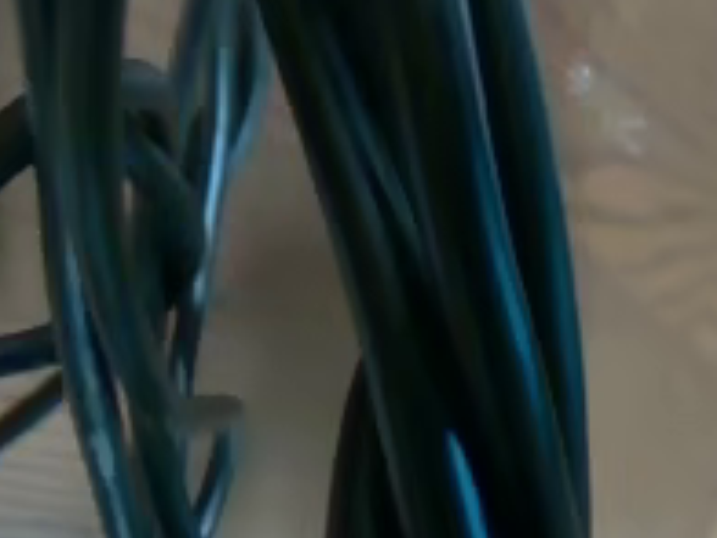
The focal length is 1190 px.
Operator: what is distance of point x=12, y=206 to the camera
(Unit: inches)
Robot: about 9.1 inches
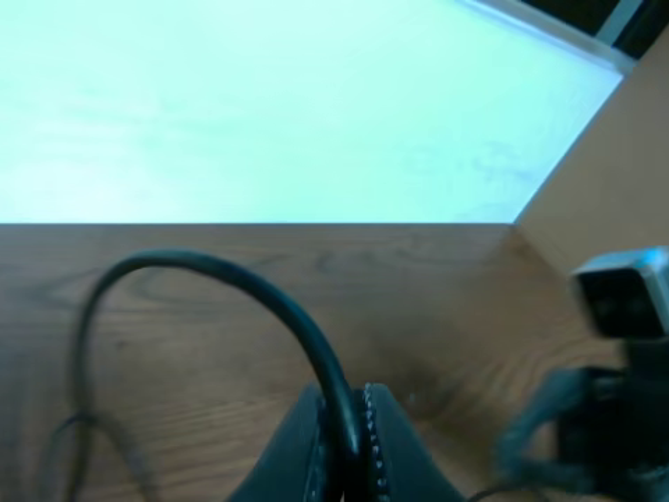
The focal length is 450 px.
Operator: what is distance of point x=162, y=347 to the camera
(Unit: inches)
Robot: about 17.7 inches
